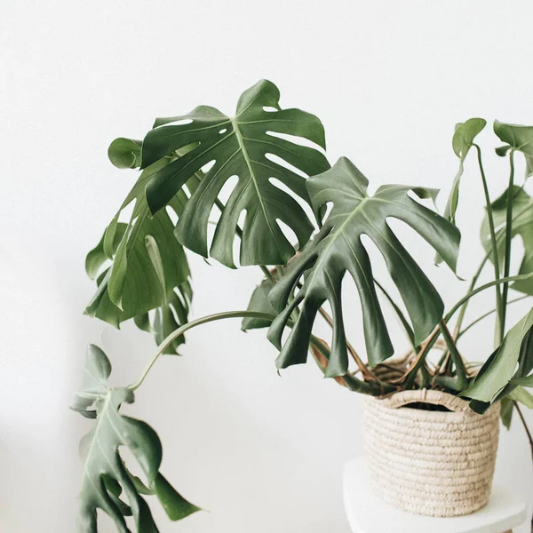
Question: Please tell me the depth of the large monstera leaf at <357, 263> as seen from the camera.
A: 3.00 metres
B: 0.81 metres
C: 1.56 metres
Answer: C: 1.56 metres

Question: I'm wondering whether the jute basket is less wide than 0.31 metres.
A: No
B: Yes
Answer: B: Yes

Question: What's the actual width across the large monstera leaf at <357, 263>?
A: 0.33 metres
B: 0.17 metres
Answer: A: 0.33 metres

